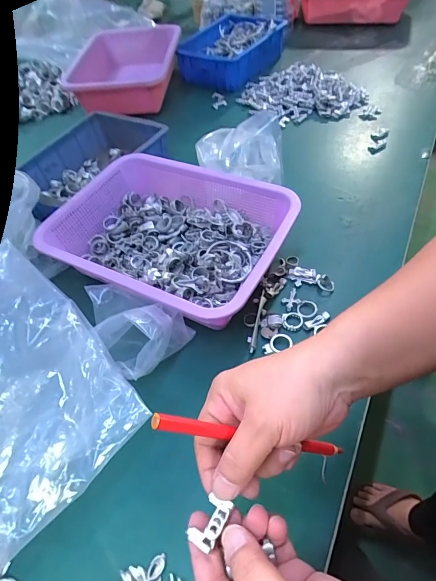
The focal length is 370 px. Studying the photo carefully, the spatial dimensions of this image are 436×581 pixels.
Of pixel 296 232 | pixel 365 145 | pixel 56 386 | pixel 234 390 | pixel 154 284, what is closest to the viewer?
pixel 234 390

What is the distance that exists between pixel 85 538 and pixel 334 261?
0.417m

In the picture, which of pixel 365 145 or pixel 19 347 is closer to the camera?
pixel 19 347

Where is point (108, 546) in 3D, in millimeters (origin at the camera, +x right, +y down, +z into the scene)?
(-98, 228, 326)

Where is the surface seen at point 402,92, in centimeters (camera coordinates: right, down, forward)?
(37.9, -40.8, 75.4)

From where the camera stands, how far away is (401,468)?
1046 millimetres

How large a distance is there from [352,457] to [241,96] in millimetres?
717

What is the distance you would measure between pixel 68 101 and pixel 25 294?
592 mm

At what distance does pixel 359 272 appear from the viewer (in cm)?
48.5

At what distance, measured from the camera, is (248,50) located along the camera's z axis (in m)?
0.759

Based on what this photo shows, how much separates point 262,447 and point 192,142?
2.283ft

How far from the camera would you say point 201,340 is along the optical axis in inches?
17.30

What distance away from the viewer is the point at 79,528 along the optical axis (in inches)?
13.20

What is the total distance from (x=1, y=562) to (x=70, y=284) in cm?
32.1

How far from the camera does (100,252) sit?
52.4 cm

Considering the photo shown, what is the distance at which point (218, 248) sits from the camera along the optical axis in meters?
0.485

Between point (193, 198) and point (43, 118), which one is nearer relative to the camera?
point (193, 198)

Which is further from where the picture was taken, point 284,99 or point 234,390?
point 284,99

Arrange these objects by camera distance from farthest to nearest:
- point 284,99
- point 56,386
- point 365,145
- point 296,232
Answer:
point 284,99
point 365,145
point 296,232
point 56,386

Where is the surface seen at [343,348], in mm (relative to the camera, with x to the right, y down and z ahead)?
(77, 36, 225)

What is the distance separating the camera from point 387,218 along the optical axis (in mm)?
545

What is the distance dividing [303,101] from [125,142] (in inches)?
14.16

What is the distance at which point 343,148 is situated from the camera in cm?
64.6
